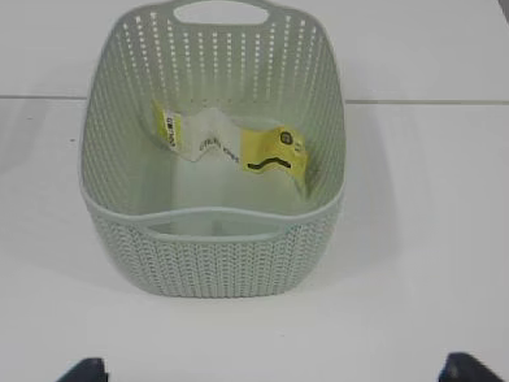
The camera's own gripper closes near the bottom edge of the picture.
- which way to nudge the arm for the basket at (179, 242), left or right
Use a full sentence.
- Relative to my fingers, the basket is on my left.
- What's the camera depth reading for the basket? Use a full sentence.
- In this image, the depth of the basket is roughly 0.346 m.
